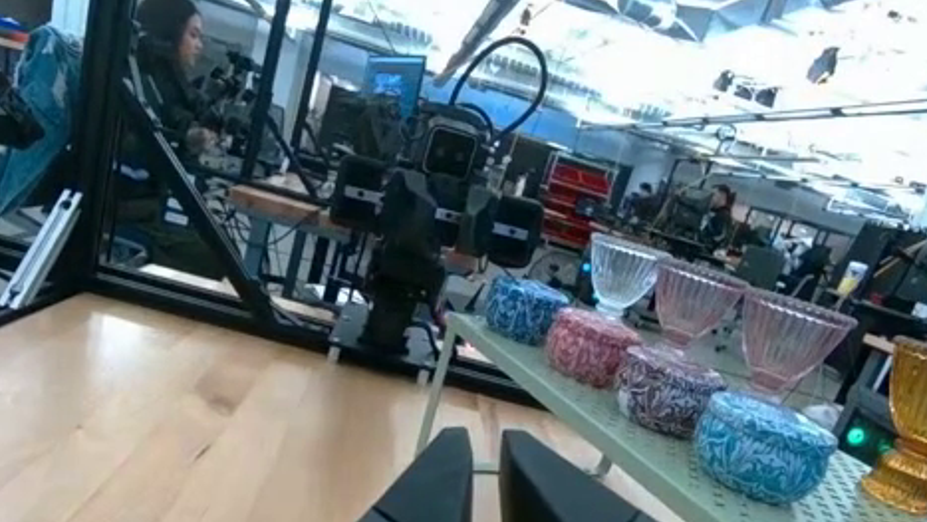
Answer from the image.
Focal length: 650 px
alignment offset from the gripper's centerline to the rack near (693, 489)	11.5 cm to the right, then 11.5 cm down
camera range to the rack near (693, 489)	30.6 cm
